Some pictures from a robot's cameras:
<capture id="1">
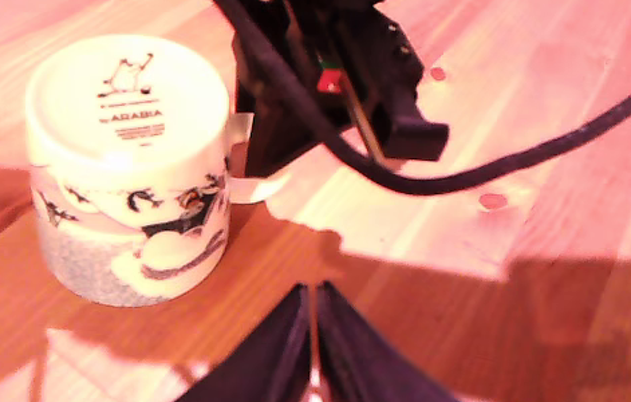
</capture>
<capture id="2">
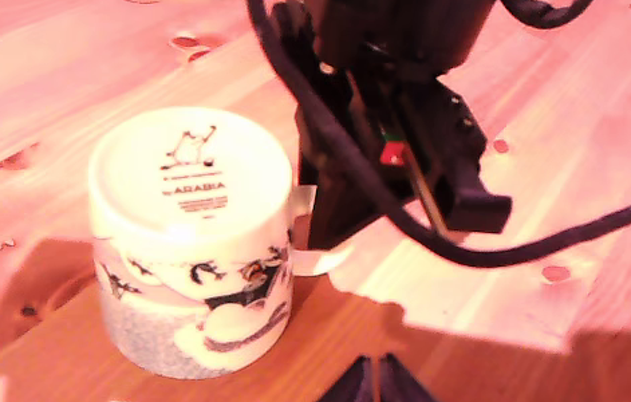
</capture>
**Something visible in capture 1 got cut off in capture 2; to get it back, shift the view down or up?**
Down

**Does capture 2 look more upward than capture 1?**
Yes

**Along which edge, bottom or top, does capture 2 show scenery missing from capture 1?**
Top

